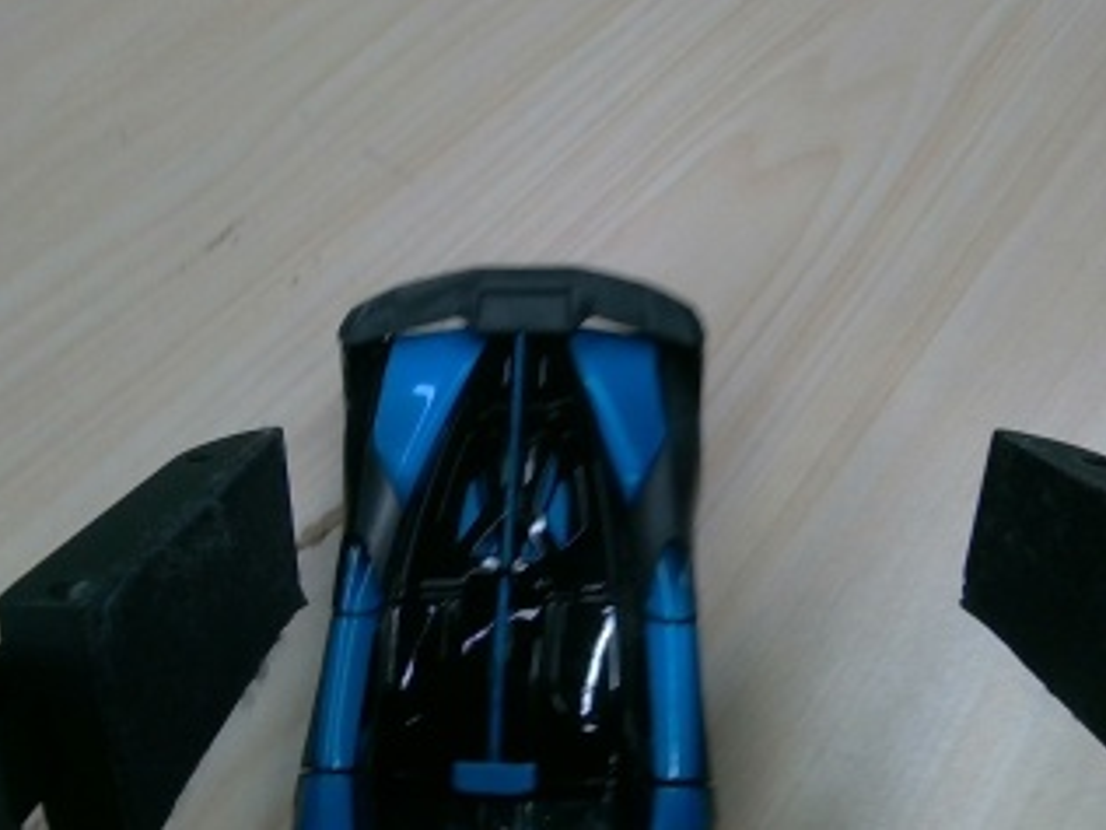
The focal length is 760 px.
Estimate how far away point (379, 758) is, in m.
0.11
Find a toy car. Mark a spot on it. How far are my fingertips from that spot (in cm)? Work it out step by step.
Where the fingertips would meet: at (628, 460), depth ≈ 11.4 cm
Toy car: at (509, 716), depth ≈ 11.0 cm
Ahead = object depth − fingertip depth = 11.0 − 11.4 = -0.4 cm
Right of the fingertips ≈ -1.8 cm
Down from the fingertips ≈ 3.7 cm
Straight-line distance = √(ahead² + right² + down²) = √((-0.4)² + (-1.8)² + 3.7²) = 4.1 cm
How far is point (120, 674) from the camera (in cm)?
6.2
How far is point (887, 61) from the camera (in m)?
0.21
